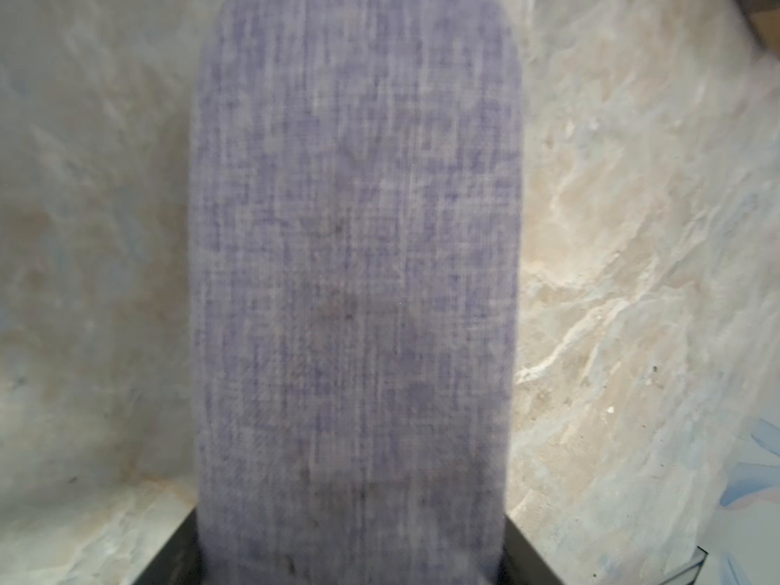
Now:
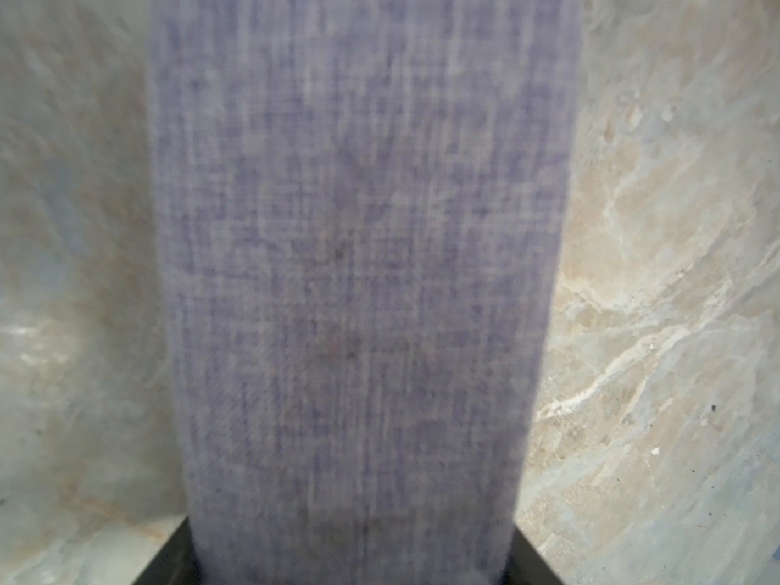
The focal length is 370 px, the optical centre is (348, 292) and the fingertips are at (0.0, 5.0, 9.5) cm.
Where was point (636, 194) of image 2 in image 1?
[575, 190]
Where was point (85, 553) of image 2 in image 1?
[141, 524]
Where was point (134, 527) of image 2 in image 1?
[182, 498]
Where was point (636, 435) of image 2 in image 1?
[594, 396]
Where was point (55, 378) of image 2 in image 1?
[120, 367]
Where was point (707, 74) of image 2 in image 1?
[621, 91]
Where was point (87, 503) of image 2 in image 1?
[144, 478]
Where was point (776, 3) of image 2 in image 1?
[668, 33]
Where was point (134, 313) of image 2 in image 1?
[183, 309]
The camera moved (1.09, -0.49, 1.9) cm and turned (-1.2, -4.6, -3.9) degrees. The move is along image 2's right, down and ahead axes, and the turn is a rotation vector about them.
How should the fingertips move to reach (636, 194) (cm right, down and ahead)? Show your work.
In image 1: (575, 190)
Lens distortion: small
Without the rotation = (575, 190) rotated by (1.2, 4.6, 3.9) degrees = (627, 193)
Shift in x = 627 - 636 = -9 px, too small to triangulate
Depth by eye: about 13.0 cm
Right of the camera: about 10.2 cm
Down from the camera: about -3.2 cm
From the fingertips = (right, down, depth) - fingertips = (10.2, -3.2, 13.0) - (0.0, 5.0, 9.5) = (10.2, -8.2, 3.5) cm
Between the fingers? no
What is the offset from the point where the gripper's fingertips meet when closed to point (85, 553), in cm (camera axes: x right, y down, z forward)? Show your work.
In image 1: (141, 524)
Lens distortion: small
Without the rotation = (141, 524) rotated by (1.2, 4.6, 3.9) degrees = (167, 491)
Shift in x = 167 - 85 = 82 px
Pixels from centre = 167 - 348 = -181 px
Depth = (focal length * move right - pixels from centre * move ahead) / shift = (370 * 1.09 - (-181) * 1.9) / 82 = (403.3 - (-343.9)) / 82 = 747.2 / 82 = 9.1 cm
Right of the camera: about -6.5 cm
Down from the camera: about 6.0 cm
From the fingertips = (right, down, depth) - fingertips = (-6.5, 6.0, 9.1) - (0.0, 5.0, 9.5) = (-6.5, 1.0, -0.4) cm
Between the fingers? no
